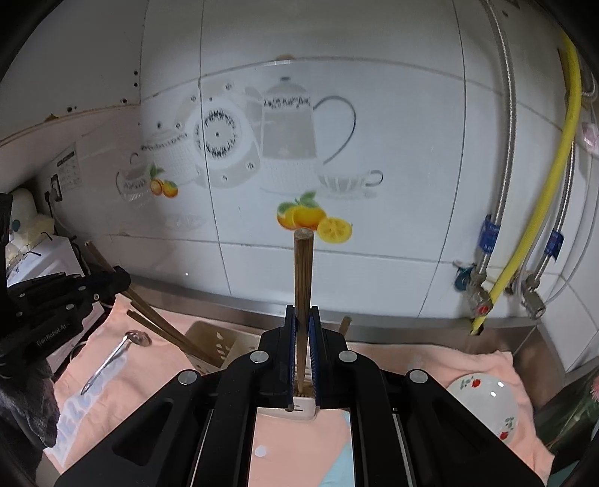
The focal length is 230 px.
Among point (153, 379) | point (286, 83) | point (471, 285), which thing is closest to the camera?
point (286, 83)

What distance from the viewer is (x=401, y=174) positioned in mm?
241

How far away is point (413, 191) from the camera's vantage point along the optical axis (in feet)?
0.81

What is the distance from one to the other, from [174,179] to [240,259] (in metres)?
0.17

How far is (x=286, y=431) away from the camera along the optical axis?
28.8 cm

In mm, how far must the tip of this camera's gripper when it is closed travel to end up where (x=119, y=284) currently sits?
154

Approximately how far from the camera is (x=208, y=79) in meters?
0.22

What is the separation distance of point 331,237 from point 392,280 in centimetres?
11.3

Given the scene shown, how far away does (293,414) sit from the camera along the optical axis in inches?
11.42

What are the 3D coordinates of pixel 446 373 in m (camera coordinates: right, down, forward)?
(0.278, 0.223, 0.325)

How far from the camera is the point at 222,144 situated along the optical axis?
26.5cm

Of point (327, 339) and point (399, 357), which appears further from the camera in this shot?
point (399, 357)

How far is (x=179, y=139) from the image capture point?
0.884ft

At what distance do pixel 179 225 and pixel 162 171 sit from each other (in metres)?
0.10

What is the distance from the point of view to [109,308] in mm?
495

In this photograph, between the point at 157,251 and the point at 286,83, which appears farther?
the point at 157,251

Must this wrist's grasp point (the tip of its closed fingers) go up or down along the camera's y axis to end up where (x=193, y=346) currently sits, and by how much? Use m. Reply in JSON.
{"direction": "down", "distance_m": 0.088}

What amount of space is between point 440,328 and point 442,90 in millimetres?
352

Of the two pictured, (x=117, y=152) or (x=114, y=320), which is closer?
(x=117, y=152)

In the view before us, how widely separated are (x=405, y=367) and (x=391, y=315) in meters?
0.12

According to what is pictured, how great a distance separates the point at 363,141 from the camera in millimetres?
232

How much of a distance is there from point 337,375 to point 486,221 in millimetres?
281

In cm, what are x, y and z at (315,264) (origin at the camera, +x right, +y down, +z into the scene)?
(2.4, 1.4, 33.3)

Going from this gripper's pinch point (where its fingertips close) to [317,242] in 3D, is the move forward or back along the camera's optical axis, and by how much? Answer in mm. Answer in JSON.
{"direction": "forward", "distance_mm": 184}

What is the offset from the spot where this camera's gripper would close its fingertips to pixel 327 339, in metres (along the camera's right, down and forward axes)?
(0.011, -0.001, -0.039)

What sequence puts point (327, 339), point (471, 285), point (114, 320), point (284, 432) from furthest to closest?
point (114, 320) → point (284, 432) → point (471, 285) → point (327, 339)

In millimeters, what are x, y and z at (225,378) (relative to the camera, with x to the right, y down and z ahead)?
(-23, 39, 62)
